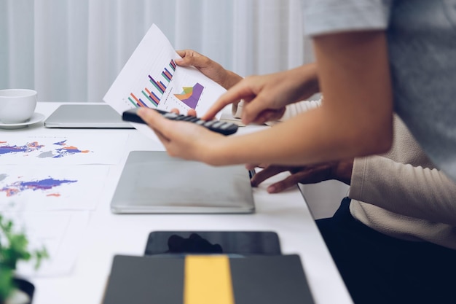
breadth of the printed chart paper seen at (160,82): 0.21 m
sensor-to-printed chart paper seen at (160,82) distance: 1.65 m
